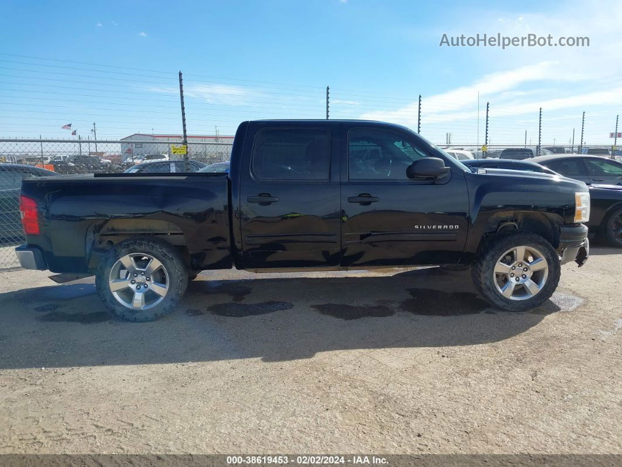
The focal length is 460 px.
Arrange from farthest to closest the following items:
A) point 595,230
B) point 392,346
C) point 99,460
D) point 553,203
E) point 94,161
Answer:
point 94,161
point 595,230
point 553,203
point 392,346
point 99,460

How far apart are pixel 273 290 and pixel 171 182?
6.22ft

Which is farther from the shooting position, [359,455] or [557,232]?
[557,232]

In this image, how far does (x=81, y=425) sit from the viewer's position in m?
2.80

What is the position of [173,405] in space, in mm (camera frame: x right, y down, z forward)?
(-905, 1132, 3025)

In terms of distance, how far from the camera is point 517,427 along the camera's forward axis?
2729mm

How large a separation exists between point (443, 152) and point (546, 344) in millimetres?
2117

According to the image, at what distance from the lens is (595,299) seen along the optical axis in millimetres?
5098

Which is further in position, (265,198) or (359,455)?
(265,198)

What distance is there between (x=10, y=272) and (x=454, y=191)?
6.33 meters

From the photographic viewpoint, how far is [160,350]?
3889mm

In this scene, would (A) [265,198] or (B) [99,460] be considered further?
(A) [265,198]

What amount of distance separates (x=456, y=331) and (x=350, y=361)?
1.20m

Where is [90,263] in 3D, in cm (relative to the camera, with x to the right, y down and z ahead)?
(-220, 30, 456)

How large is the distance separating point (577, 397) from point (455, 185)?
2.24 meters

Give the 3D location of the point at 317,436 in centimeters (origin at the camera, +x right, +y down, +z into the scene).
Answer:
(4, 117, 265)

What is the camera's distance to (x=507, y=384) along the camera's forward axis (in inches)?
128

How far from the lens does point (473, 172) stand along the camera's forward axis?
4.80 m

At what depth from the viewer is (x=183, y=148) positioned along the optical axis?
10297 millimetres

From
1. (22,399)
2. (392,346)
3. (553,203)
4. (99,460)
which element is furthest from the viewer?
(553,203)

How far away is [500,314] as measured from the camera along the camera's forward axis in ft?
15.4

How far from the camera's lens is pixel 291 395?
10.2 feet

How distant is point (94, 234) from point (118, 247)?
0.29 metres
